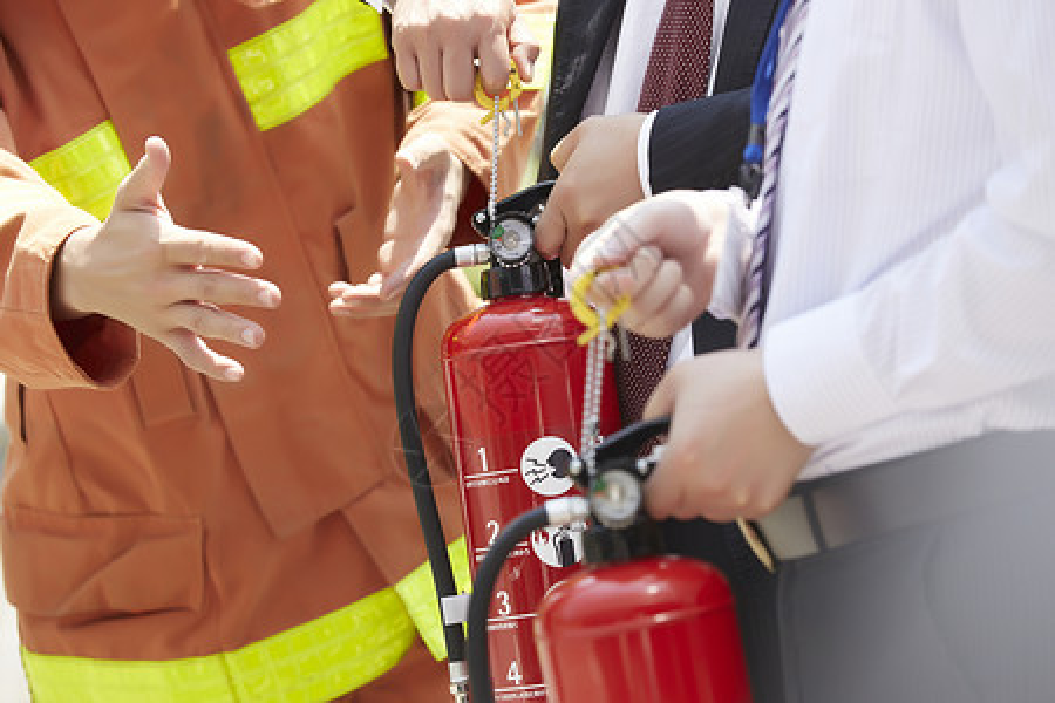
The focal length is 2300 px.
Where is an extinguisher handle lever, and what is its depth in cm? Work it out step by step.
Location: (514, 205)
Edges: (474, 226), (554, 181)
Apparent size = sqrt((554 - 474)**2 + (226 - 181)**2) = 92 px
Actual size ~ 7.7 cm
Depth = focal length * actual size / apparent size = 2300 * 7.7 / 92 = 192.5 cm
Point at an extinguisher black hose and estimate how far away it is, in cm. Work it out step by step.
Location: (416, 439)
Edges: (411, 280), (448, 659)
Apparent size = sqrt((448 - 411)**2 + (659 - 280)**2) = 381 px
Actual size ~ 32.9 cm
Depth = focal length * actual size / apparent size = 2300 * 32.9 / 381 = 198.6 cm
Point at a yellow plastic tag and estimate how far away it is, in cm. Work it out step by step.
Location: (591, 310)
Edges: (580, 277), (603, 329)
Apparent size = sqrt((603 - 580)**2 + (329 - 277)**2) = 57 px
Actual size ~ 4.0 cm
Depth = focal length * actual size / apparent size = 2300 * 4.0 / 57 = 161.4 cm
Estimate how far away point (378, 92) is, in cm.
254.0
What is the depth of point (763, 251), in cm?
161.7
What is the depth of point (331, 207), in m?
2.490
